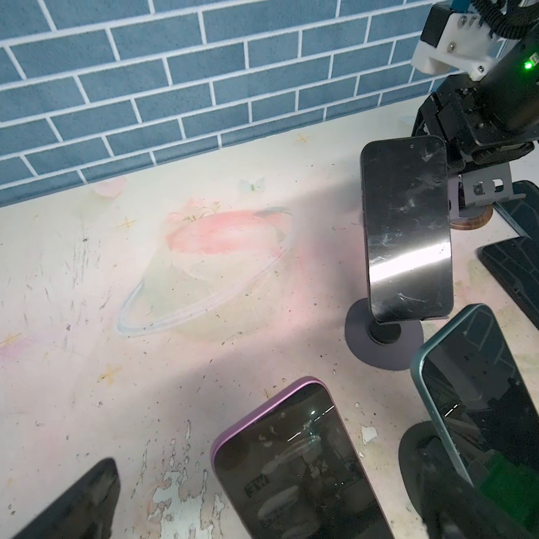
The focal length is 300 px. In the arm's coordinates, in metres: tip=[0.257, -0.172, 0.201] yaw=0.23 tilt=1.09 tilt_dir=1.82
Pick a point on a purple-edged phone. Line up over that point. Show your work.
Purple-edged phone: at (284, 459)
Where the gripper would land: (265, 493)
Offset right in the picture ≈ 0.009 m
Offset up in the picture ≈ 0.014 m
Picture right, in the arm's axes = (cos(yaw), sin(yaw)) = (cos(0.23), sin(0.23)) = (0.974, 0.228)
Picture up, in the arm's axes = (-sin(yaw), cos(yaw)) = (-0.228, 0.974)
Move = offset right · picture right + offset up · picture up = 0.009 · (0.974, 0.228) + 0.014 · (-0.228, 0.974) = (0.006, 0.016) m
Goal = tip + move = (0.257, -0.172) + (0.006, 0.016) = (0.263, -0.156) m
Distance to move = √(0.006² + 0.016²) = 0.017 m
Already lined up (within 0.02 m)? 0.017 < 0.02, so yes
